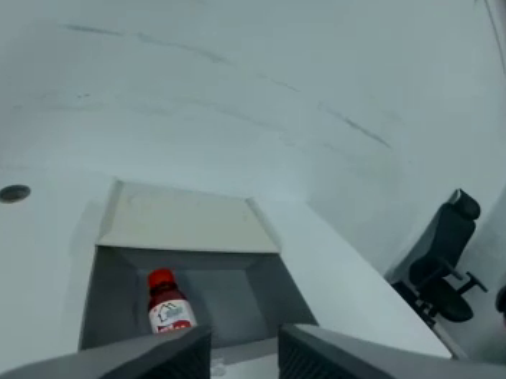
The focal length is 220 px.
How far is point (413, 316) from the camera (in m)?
0.371
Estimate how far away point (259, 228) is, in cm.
32.0
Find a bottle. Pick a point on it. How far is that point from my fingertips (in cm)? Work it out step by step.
Where the fingertips would meet: at (258, 322), depth ≈ 11.0 cm
Bottle: at (170, 309), depth ≈ 19.4 cm
Ahead = object depth - fingertip depth = 19.4 - 11.0 = 8.4 cm
Right of the fingertips ≈ -7.8 cm
Down from the fingertips ≈ 3.0 cm
Total distance = √(ahead² + right² + down²) = √(8.4² + (-7.8)² + 3.0²) = 11.8 cm
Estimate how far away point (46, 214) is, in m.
0.268
